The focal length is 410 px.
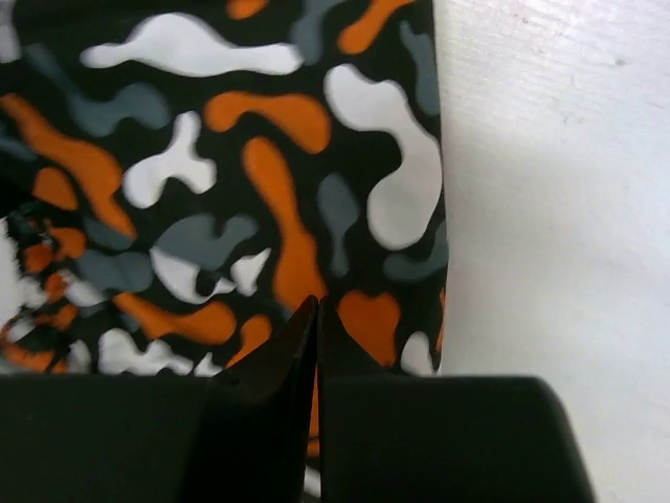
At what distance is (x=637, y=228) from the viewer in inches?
6.29

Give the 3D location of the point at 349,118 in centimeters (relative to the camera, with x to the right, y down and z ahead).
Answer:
(0.5, -4.9, 14.6)

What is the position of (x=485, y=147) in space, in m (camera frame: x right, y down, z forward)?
(0.060, -0.044, 0.162)

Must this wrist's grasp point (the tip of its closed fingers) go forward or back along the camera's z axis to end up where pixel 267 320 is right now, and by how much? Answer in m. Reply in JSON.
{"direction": "forward", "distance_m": 0.044}

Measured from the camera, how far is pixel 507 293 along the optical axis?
7.35 inches

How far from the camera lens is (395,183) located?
0.496ft

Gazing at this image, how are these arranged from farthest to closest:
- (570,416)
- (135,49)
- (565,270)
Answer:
(570,416), (565,270), (135,49)

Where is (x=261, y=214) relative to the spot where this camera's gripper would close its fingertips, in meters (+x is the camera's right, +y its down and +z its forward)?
(-0.023, -0.034, 0.014)

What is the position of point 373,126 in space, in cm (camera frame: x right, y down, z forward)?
(1.3, -4.7, 14.6)

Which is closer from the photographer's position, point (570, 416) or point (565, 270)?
point (565, 270)

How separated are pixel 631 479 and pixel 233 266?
0.761 ft

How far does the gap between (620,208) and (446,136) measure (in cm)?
7.3

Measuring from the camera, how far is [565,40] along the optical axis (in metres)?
0.140

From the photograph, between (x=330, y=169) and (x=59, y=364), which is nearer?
(x=330, y=169)

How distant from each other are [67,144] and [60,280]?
85mm

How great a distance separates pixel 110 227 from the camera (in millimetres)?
180

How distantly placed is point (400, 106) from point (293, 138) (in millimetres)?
40

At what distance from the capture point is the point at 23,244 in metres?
0.206

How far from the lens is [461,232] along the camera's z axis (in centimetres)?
18.0

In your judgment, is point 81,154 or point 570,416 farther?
point 570,416

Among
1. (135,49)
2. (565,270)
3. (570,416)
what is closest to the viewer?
(135,49)

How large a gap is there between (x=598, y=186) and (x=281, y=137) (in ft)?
0.404

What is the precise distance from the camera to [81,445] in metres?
0.031

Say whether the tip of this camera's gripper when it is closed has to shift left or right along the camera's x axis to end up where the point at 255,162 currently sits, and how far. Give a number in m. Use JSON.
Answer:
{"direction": "left", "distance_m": 0.024}

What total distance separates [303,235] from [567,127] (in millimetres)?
108

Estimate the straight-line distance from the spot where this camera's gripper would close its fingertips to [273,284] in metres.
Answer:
0.033

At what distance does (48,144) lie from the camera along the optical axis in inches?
6.45
